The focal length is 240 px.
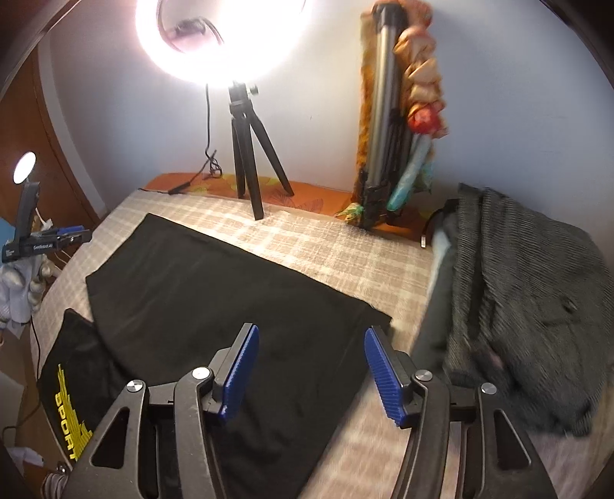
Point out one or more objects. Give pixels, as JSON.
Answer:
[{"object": "folded clothes", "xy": [530, 307]}]

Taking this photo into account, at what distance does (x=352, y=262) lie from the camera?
304 millimetres

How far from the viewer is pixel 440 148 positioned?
0.265 metres

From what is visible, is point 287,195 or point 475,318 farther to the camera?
point 287,195

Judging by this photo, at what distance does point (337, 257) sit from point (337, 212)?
95 mm

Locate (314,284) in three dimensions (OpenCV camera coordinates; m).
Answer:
(0.005, 0.024, 0.271)

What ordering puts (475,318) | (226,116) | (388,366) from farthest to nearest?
(226,116) → (475,318) → (388,366)

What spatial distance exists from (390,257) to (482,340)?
19.0 centimetres

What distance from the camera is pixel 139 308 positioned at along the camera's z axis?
249mm

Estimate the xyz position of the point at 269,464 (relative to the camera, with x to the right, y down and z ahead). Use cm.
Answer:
(-3.5, 17.6, 15.0)

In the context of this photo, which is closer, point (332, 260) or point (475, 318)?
point (475, 318)

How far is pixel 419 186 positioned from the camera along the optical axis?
288 millimetres

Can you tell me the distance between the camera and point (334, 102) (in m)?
0.276

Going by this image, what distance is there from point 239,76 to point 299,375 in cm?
37.6

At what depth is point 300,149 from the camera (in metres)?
0.359

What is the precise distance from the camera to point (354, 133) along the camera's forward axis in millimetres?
309

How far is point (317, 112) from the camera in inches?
11.64

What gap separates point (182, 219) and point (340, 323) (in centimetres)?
34.0
